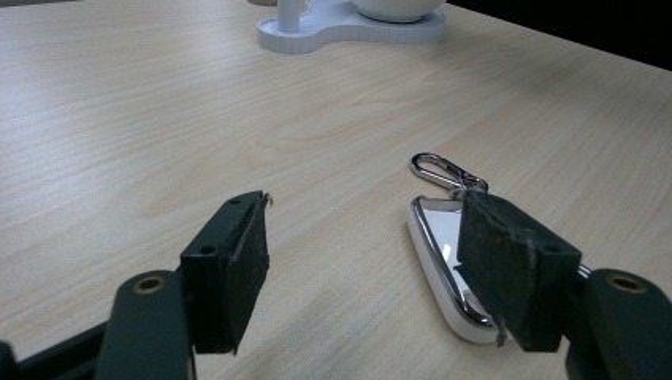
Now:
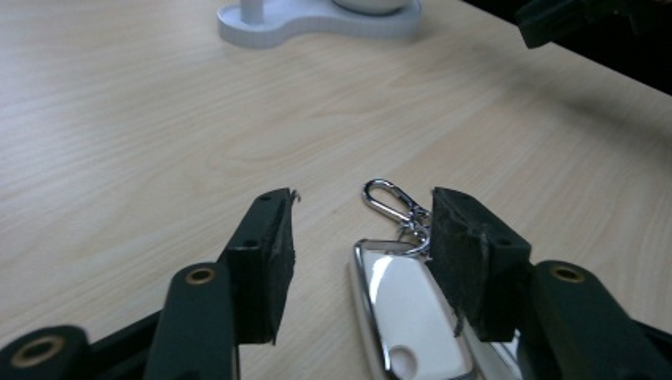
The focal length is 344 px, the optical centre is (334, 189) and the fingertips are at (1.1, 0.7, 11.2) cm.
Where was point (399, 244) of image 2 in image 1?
[455, 202]
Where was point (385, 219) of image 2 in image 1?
[437, 186]
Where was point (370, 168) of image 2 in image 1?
[414, 145]
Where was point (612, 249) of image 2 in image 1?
out of view
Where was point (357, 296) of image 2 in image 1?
[420, 249]
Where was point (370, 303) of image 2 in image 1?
[435, 251]
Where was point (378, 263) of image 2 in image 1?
[437, 219]
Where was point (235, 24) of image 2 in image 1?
[274, 32]
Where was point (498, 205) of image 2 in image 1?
[547, 176]
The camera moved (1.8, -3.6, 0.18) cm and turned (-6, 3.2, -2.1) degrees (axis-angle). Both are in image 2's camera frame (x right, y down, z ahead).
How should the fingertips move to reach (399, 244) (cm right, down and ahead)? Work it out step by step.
Same point in image 1: (455, 202)
Lens distortion: small
Without the rotation = (455, 202) rotated by (6, -3.2, 2.1) degrees = (434, 170)
Disparity in y = 170 - 244 = -74 px
Pixels from centre = 170 - 189 = -19 px
Depth = (focal length * move down - pixels from centre * move ahead) / disparity = (344 * (-3.6) - (-19) * 0.18) / (-74) = (-1238.4 - (-3.42)) / (-74) = -1234.98 / (-74) = 16.7 cm
Right of the camera = (x - centre x) * depth / focal length = (399 - 334) * 16.7 / 344 = 3.2 cm
Down from the camera = (y - centre y) * depth / focal length = (244 - 189) * 16.7 / 344 = 2.7 cm
Offset = (right, down, depth) - fingertips = (3.2, 2.7, 16.7) - (1.1, 0.7, 11.2) = (2.1, 2.0, 5.5) cm
Between the fingers? no
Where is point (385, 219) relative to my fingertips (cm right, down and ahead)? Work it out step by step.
Same point in image 1: (437, 186)
Lens distortion: small
Without the rotation = (437, 186) rotated by (6, -3.2, 2.1) degrees = (418, 154)
Disparity in y = 154 - 219 = -65 px
Pixels from centre = 154 - 189 = -35 px
Depth = (focal length * move down - pixels from centre * move ahead) / disparity = (344 * (-3.6) - (-35) * 0.18) / (-65) = (-1238.4 - (-6.3)) / (-65) = -1232.1 / (-65) = 19.0 cm
Right of the camera = (x - centre x) * depth / focal length = (385 - 334) * 19.0 / 344 = 2.8 cm
Down from the camera = (y - centre y) * depth / focal length = (219 - 189) * 19.0 / 344 = 1.7 cm
Offset = (right, down, depth) - fingertips = (2.8, 1.7, 19.0) - (1.1, 0.7, 11.2) = (1.7, 1.0, 7.8) cm
Between the fingers? no
